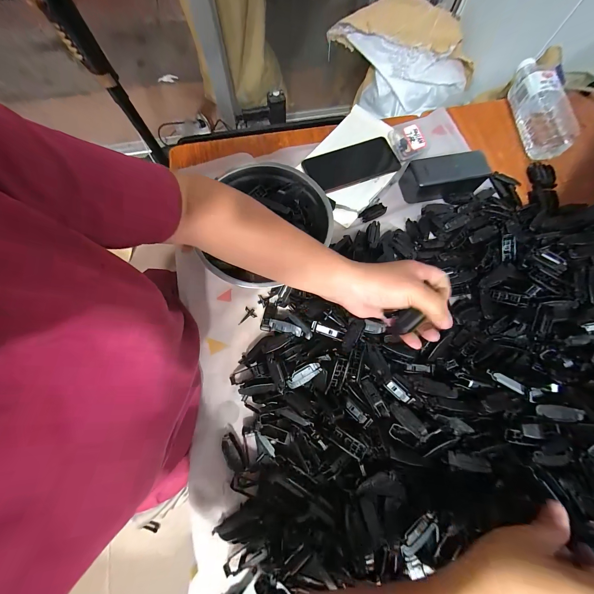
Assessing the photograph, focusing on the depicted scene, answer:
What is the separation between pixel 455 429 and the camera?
0.958 feet

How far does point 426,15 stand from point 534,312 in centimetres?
93.6

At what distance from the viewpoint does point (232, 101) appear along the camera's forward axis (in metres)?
1.188

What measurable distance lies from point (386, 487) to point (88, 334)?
33.6cm

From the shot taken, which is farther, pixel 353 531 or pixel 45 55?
pixel 45 55

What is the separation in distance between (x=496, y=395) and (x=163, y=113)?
1929 mm

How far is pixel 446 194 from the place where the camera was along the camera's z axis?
17.20 inches

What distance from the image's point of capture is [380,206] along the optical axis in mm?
431

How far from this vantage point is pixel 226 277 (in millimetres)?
343

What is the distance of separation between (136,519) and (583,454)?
0.562m

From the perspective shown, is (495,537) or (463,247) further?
(463,247)

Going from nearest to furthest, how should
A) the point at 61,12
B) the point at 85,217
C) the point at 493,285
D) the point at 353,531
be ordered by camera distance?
the point at 85,217 → the point at 353,531 → the point at 493,285 → the point at 61,12

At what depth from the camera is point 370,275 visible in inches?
9.83

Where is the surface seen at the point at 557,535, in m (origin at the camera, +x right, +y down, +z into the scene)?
(0.222, 0.203, 0.214)

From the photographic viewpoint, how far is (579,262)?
13.42 inches

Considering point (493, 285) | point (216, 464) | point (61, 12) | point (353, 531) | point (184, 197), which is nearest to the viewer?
point (184, 197)

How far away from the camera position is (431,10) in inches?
28.81

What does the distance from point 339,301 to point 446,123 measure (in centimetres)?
44.6

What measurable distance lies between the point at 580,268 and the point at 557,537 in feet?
1.035

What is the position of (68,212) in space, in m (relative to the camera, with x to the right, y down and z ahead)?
(-0.165, -0.061, 0.182)

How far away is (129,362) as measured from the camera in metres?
0.197

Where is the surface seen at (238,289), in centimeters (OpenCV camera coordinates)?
(-9.0, -1.1, 38.7)

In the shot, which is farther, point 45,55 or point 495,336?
point 45,55
